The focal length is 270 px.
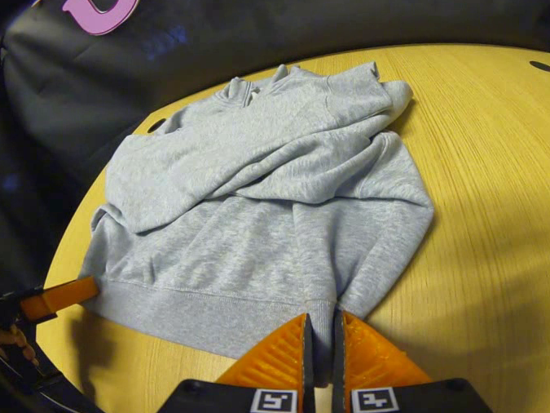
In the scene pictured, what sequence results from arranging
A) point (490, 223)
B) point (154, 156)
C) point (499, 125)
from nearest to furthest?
point (490, 223)
point (499, 125)
point (154, 156)

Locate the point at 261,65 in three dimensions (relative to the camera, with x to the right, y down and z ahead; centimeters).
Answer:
(-4.8, -36.2, 51.9)

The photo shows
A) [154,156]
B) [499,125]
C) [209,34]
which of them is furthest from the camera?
[209,34]

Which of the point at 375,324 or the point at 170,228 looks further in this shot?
the point at 170,228

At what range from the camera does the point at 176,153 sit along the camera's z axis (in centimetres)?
32.0

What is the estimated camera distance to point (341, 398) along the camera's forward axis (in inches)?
2.51

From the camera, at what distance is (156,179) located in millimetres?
303

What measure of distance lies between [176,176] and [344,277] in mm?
218

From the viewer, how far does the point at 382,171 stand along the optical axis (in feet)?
0.648

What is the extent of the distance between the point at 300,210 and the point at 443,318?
0.444 ft

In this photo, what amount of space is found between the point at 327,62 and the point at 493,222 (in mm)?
457

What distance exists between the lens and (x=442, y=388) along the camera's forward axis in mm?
50

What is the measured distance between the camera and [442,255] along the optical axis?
14.8 cm

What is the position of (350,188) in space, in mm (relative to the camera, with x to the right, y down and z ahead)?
(59, -16, 199)

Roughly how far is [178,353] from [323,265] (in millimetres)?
144

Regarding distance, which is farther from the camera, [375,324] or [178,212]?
[178,212]

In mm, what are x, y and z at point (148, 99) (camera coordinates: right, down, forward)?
(-376, -340, 626)

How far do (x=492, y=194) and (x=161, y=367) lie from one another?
12.51 inches

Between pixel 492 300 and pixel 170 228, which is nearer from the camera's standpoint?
pixel 492 300

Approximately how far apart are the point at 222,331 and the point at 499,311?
0.186 m

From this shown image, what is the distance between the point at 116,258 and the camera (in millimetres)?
251

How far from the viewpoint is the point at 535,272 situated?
0.340 feet

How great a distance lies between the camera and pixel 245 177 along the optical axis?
8.96 inches
